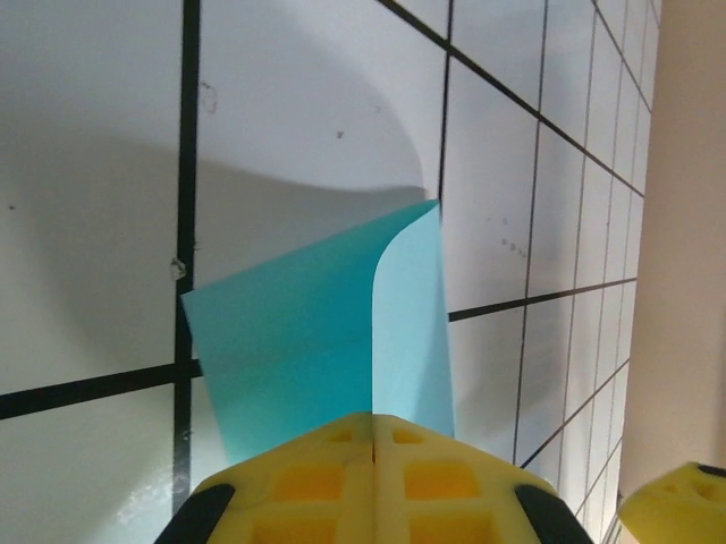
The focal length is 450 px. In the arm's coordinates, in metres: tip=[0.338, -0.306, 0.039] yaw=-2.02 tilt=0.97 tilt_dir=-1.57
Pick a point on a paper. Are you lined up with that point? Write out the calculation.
Paper: pixel (329, 331)
Spot straight below the gripper: (276, 406)
Offset right in the image: about 0.018 m
Offset up in the image: about 0.015 m
Image right, in the arm's axes = (cos(yaw), sin(yaw)) = (cos(-2.02), sin(-2.02)) = (-0.434, -0.901)
Image up, in the arm's axes = (-sin(yaw), cos(yaw)) = (0.901, -0.434)
Move = offset right * image right + offset up * image up = 0.018 * (-0.434, -0.901) + 0.015 * (0.901, -0.434) = (0.006, -0.023) m
Target = tip + move = (0.338, -0.306) + (0.006, -0.023) = (0.344, -0.329) m
Length of the move = sqrt(0.006^2 + (-0.023)^2) = 0.024 m
Lined up (within 0.02 m)? 0.024 >= 0.02, so no
